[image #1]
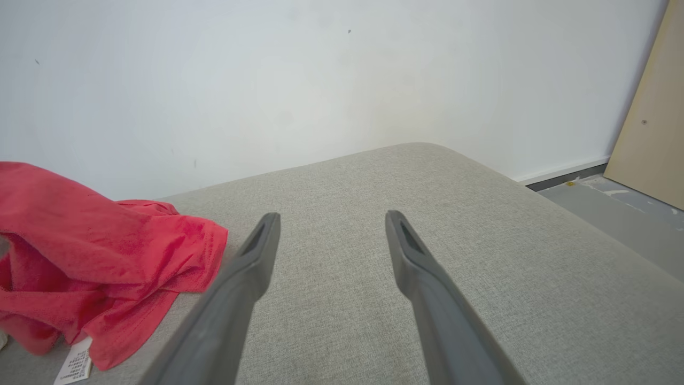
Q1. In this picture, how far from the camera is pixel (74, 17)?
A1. about 40.8 cm

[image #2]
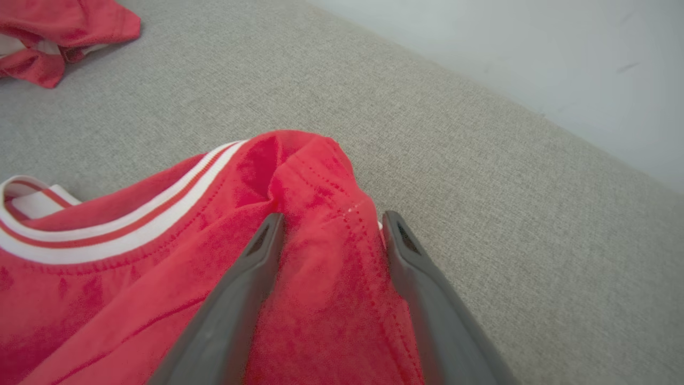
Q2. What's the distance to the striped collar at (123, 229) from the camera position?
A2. about 11.6 cm

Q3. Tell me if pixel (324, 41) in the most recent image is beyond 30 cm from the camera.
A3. no

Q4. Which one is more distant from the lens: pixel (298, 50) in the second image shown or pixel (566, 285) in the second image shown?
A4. pixel (298, 50) in the second image shown

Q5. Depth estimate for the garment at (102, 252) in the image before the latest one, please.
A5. about 19.5 cm

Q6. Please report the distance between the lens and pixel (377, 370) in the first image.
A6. about 16.7 cm

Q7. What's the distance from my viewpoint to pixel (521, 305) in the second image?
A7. about 11.4 cm

